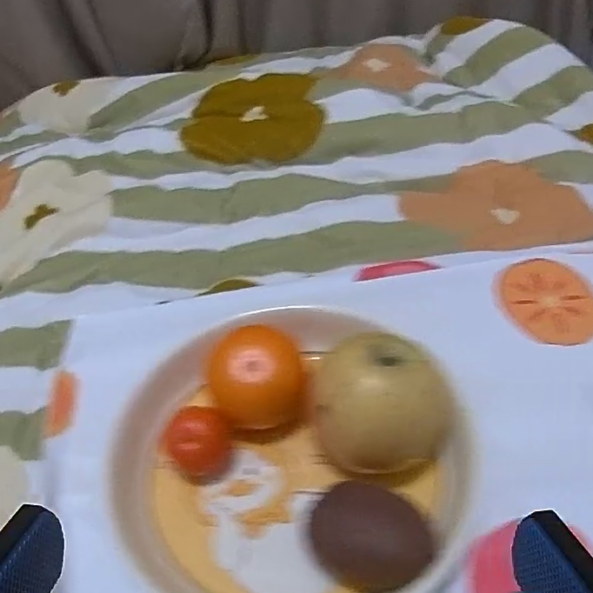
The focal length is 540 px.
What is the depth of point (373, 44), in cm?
105.6
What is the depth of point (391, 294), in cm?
37.0
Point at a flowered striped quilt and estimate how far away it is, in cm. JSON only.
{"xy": [208, 191], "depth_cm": 77.9}
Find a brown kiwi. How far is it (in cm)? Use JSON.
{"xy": [372, 536], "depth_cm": 22.1}
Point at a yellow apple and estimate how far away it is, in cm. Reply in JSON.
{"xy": [385, 402], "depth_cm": 24.2}
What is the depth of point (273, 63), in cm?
106.4
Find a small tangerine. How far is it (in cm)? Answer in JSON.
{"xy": [198, 441], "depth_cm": 27.0}
